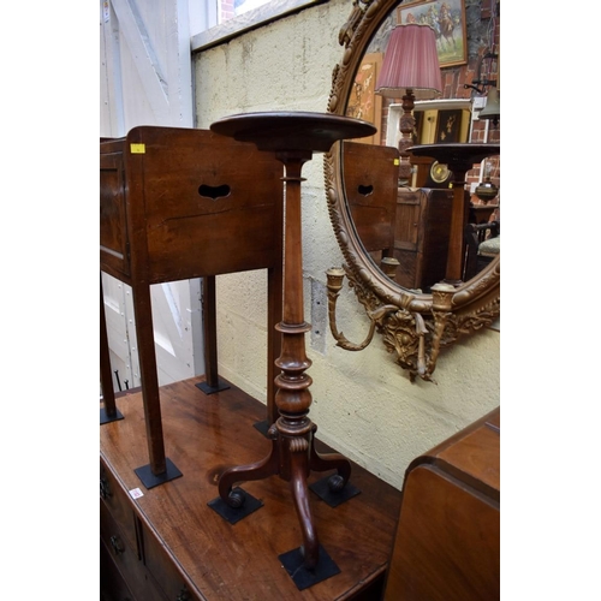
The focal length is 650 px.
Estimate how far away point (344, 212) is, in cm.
132.1
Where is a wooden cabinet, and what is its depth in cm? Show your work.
Location: (186, 237)
Edge pixels: (165, 472), (194, 131)
Size in pixels = √((194 - 165)² + (472 - 131)²) = 342 px
True size ≈ 67.3 cm
Distance = focal length · true size / size in pixels = 650 · 67.3 / 342 = 127.9 cm
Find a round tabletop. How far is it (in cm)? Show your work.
Location: (292, 130)
Edge pixels: (210, 129), (376, 130)
Size in pixels = √((376 - 210)² + (130 - 129)²) = 166 px
True size ≈ 25.5 cm
Distance = focal length · true size / size in pixels = 650 · 25.5 / 166 = 99.8 cm
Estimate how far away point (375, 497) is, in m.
1.326
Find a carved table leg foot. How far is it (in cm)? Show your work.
Location: (304, 507)
Edge pixels: (295, 440), (313, 569)
Size in pixels = √((313 - 295)² + (569 - 440)²) = 130 px
True size ≈ 23.1 cm
Distance = focal length · true size / size in pixels = 650 · 23.1 / 130 = 115.5 cm
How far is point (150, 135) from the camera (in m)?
1.200
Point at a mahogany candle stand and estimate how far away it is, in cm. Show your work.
Location: (292, 328)
Edge pixels: (296, 112), (299, 588)
Size in pixels = √((299 - 296)² + (588 - 112)²) = 476 px
True size ≈ 83.0 cm
Distance = focal length · true size / size in pixels = 650 · 83.0 / 476 = 113.3 cm
